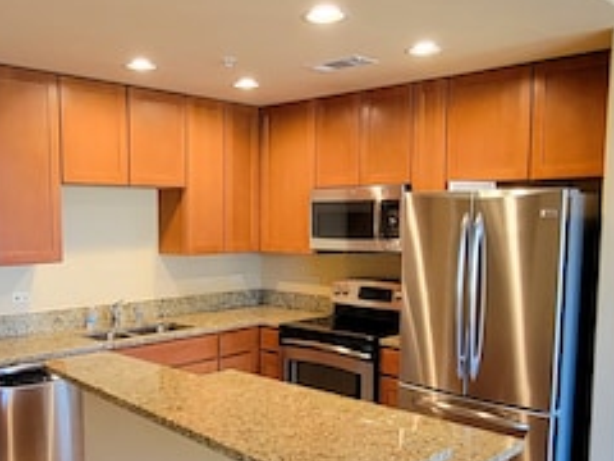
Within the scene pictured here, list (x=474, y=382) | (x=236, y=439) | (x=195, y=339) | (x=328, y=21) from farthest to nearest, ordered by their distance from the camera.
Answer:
(x=195, y=339) → (x=474, y=382) → (x=328, y=21) → (x=236, y=439)

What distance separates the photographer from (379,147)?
4.21 meters

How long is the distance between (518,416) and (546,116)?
4.79 ft

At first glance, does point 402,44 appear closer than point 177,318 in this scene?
Yes

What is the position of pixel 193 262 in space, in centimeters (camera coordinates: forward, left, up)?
(486, 83, -24)

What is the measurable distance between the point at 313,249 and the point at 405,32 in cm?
184

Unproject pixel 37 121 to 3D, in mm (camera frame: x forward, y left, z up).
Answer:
(3609, 1453, 573)

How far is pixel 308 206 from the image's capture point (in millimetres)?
4541

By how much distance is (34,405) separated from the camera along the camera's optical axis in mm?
3263

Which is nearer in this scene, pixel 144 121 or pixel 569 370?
pixel 569 370

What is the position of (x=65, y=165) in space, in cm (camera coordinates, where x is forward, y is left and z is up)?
(375, 136, 36)

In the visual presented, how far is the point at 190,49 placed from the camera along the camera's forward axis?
126 inches

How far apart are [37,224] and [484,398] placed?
2.48 metres

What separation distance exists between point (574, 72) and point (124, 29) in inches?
82.4

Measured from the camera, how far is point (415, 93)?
4031mm

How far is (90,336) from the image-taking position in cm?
386

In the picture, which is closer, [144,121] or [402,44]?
[402,44]

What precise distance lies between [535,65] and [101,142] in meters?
2.36

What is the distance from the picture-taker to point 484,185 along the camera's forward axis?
12.3 ft

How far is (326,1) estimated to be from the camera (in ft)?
8.34

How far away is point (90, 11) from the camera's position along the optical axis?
8.53 feet

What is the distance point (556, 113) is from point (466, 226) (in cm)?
74

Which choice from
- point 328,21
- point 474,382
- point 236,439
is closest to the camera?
point 236,439
